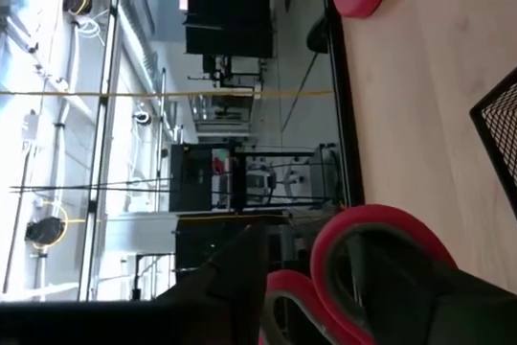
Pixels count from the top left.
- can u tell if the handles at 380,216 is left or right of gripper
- It's right for the handles at 380,216.
